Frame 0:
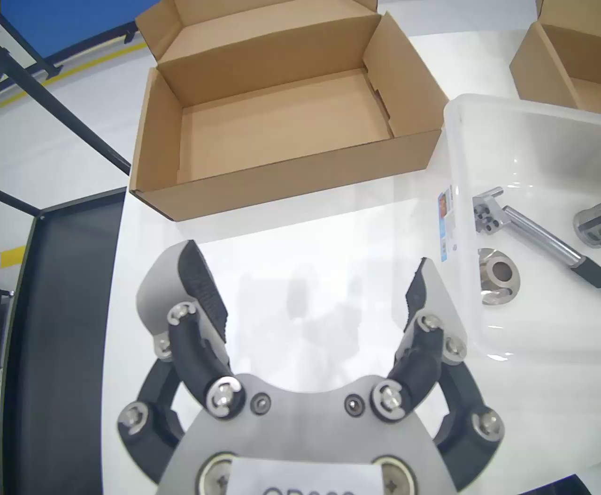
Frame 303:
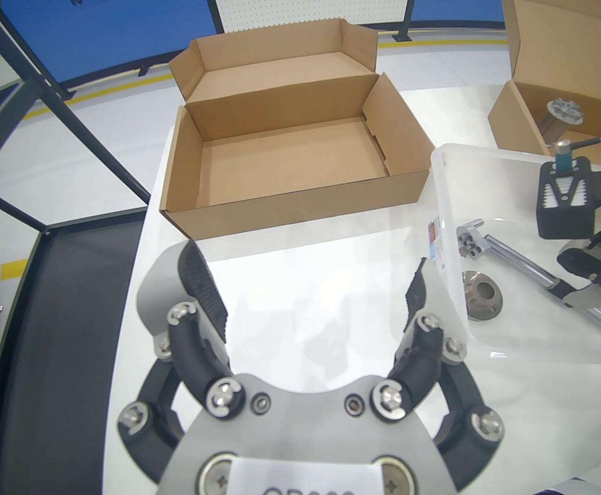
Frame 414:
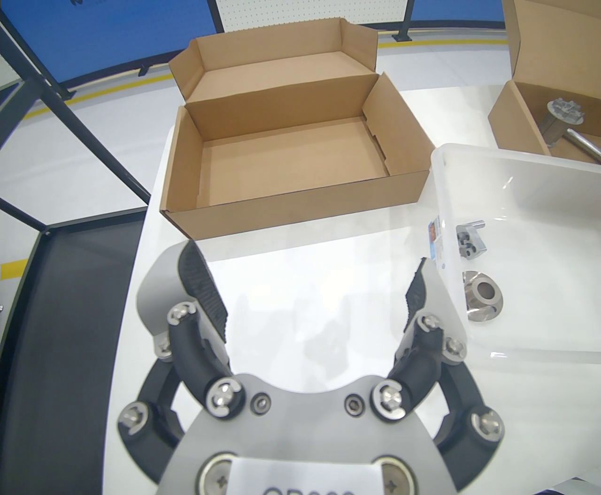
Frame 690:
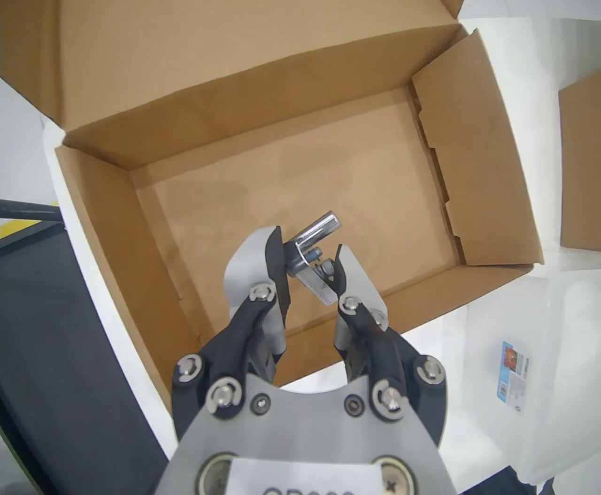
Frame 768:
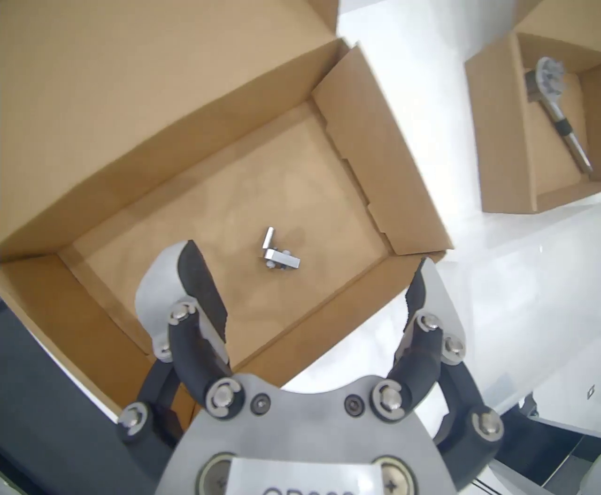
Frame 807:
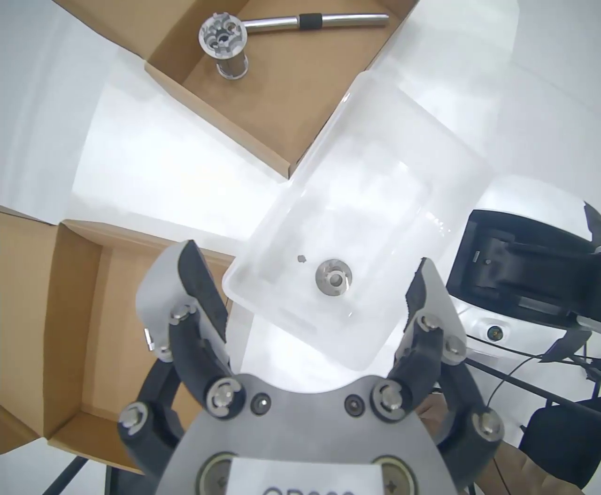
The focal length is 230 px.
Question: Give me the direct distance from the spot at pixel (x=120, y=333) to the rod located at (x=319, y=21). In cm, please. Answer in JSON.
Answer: {"estimate_cm": 54.1}

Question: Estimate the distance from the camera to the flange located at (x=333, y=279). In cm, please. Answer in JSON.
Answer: {"estimate_cm": 34.1}

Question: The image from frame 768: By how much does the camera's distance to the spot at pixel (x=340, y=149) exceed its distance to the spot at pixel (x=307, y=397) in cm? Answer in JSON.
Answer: {"estimate_cm": 18.8}

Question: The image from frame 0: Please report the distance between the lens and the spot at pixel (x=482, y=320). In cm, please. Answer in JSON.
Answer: {"estimate_cm": 12.6}

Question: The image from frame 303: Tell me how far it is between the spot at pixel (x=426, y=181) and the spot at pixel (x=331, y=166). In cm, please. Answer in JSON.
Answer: {"estimate_cm": 14.2}

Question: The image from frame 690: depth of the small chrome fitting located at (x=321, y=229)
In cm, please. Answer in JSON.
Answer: {"estimate_cm": 14.0}

